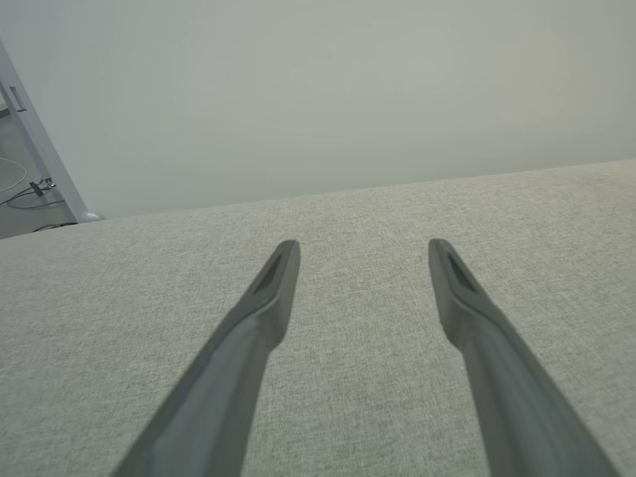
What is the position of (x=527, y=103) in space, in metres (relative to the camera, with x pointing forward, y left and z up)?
(0.499, -0.354, 0.230)

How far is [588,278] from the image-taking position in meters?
0.19

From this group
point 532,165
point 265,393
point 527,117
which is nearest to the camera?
point 265,393

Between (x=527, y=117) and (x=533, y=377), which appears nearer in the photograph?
(x=533, y=377)

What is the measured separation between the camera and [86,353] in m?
0.19

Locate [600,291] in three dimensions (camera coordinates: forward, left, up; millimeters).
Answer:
(180, -175, -34)

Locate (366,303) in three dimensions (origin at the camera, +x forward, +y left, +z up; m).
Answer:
(0.196, -0.030, -0.039)

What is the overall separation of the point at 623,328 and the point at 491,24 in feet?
1.52

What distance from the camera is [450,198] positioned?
0.976ft

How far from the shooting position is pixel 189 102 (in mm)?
491

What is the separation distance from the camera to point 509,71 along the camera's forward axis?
469 mm

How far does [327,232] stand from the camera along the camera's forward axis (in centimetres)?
26.6

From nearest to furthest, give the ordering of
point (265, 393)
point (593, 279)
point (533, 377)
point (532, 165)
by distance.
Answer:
point (533, 377)
point (265, 393)
point (593, 279)
point (532, 165)

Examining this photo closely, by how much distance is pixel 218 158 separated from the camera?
544 mm

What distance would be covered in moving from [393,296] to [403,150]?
0.41 meters

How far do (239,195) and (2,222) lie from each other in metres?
1.12

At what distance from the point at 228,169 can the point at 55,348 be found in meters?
0.40

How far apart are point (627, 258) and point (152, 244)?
1.186ft

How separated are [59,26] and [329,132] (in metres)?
0.39

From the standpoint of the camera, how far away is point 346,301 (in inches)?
7.84

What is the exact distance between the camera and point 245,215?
1.027 ft

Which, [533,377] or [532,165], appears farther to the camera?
[532,165]

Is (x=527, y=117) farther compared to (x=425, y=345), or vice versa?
(x=527, y=117)
